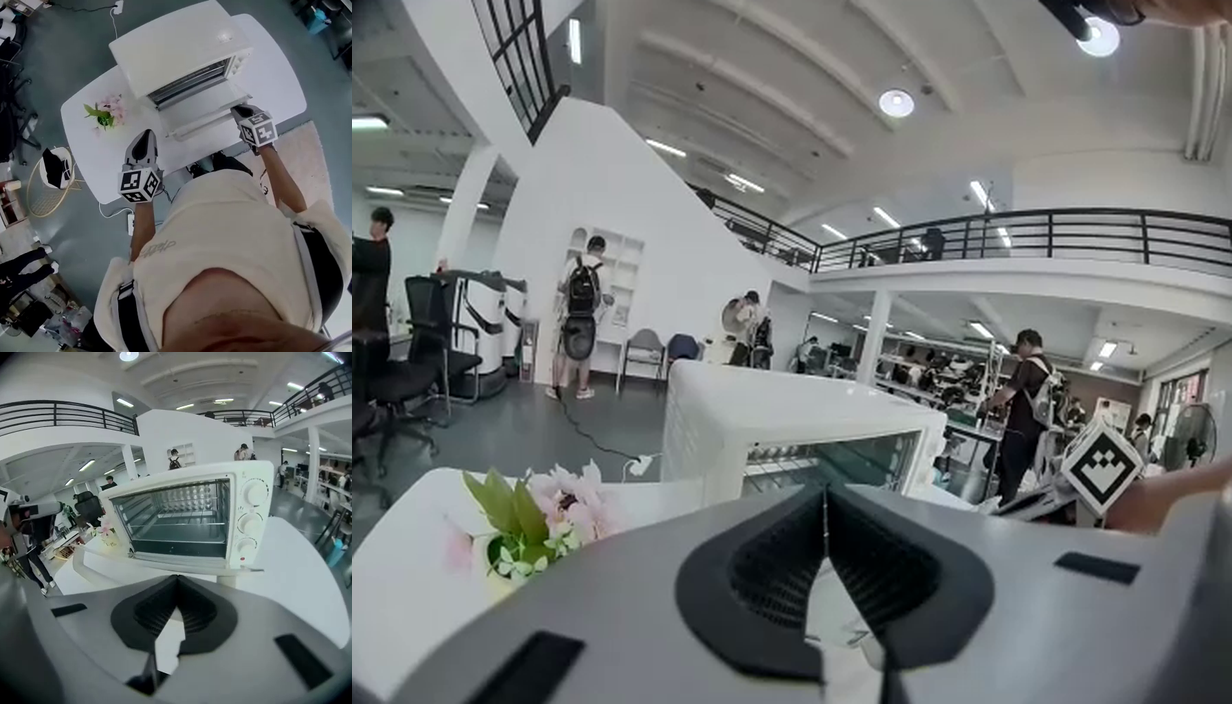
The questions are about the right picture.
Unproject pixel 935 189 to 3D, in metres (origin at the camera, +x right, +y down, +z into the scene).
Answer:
(2.951, -3.491, 4.527)

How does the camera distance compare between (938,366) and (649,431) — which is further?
(938,366)

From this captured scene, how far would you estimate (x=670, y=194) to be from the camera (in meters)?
3.178

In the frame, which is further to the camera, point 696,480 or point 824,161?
point 824,161

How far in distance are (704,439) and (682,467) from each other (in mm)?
95

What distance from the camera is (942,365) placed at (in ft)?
11.529

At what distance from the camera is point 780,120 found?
476.6cm

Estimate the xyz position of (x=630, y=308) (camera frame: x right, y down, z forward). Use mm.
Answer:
(-2081, -562, 3129)

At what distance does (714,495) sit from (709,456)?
0.112ft

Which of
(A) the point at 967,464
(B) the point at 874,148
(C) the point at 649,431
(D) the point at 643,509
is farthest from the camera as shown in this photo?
(B) the point at 874,148

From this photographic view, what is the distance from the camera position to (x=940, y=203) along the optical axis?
192.48 inches

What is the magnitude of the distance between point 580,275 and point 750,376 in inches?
119.18

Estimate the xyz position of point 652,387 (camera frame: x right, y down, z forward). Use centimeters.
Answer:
(-189.2, 46.1, 337.5)

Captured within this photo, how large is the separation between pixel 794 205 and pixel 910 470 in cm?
832.6

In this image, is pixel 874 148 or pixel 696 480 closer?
pixel 696 480

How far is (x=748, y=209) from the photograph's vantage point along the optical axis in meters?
5.252

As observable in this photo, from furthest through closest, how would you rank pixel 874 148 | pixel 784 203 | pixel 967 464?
pixel 784 203
pixel 874 148
pixel 967 464

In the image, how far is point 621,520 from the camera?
35.1 centimetres

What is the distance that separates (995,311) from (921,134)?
3.750m

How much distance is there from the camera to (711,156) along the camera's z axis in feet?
20.146

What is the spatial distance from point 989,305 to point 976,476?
2.600 meters

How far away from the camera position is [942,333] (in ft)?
20.609

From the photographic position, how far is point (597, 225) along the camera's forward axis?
2700 millimetres
